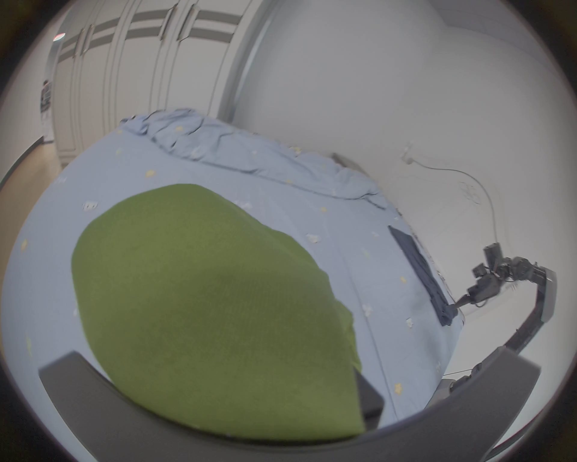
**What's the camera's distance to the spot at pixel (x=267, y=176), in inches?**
roughly 23.0 inches

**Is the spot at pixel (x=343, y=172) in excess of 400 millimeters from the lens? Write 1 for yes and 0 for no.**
1

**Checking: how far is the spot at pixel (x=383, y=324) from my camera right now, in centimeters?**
roughly 35.4 centimeters

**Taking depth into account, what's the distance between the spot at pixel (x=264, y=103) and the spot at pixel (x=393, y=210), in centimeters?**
roughly 148.4 centimeters

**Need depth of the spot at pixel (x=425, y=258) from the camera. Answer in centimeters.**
roughly 84.1 centimeters

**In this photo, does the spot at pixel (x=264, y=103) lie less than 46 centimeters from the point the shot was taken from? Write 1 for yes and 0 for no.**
0

